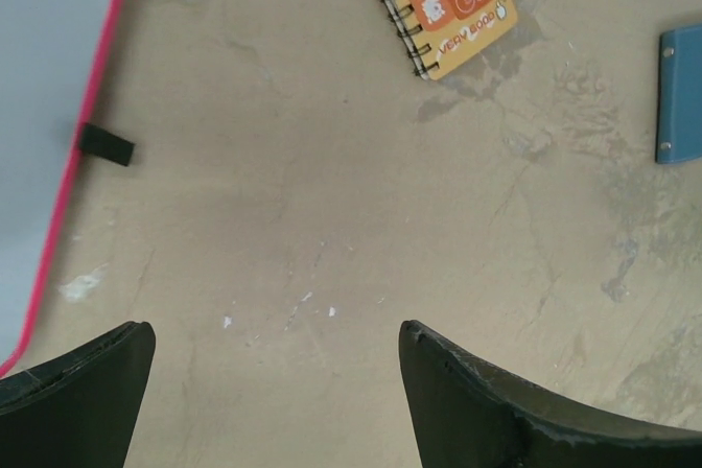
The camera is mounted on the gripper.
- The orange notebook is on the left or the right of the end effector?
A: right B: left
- A
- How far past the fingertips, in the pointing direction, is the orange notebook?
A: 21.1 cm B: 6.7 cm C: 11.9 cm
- A
